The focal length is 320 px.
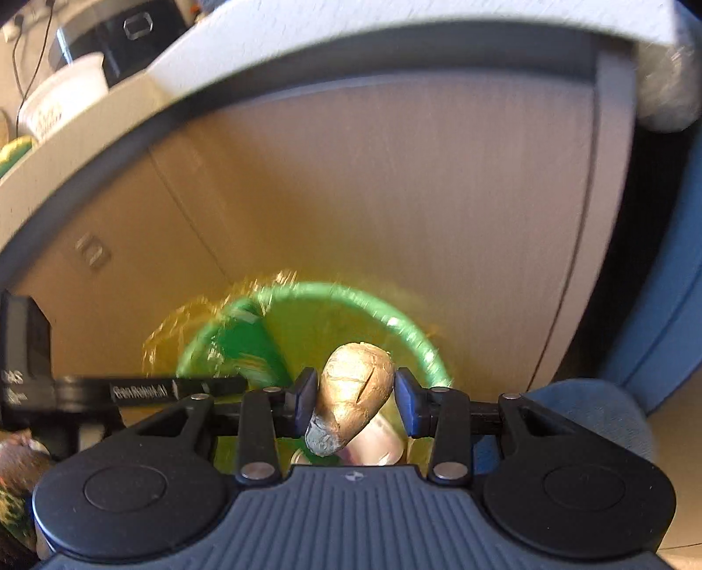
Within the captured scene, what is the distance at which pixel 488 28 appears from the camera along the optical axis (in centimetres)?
11.1

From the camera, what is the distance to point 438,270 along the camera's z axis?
29.2cm

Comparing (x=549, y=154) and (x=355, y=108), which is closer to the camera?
(x=549, y=154)

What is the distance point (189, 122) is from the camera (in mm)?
297

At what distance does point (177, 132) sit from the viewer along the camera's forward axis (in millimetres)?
305

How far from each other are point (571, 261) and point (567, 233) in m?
0.026

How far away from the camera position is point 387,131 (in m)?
0.208

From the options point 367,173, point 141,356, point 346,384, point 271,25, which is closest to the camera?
point 346,384

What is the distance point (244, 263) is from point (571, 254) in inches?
16.21

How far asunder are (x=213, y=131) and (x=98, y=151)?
0.130 m

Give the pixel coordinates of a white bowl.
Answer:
[66, 103]

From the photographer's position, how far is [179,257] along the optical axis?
0.370 m

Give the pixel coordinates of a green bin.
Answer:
[397,322]

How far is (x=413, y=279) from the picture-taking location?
1.051 feet

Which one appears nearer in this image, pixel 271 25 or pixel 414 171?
pixel 271 25

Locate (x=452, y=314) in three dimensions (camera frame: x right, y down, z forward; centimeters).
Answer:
(9.9, 1.9, 32.6)

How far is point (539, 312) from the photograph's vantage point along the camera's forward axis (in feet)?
0.831

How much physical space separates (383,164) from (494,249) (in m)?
0.107

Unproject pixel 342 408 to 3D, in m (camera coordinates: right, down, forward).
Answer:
(-0.004, 0.039, 0.109)
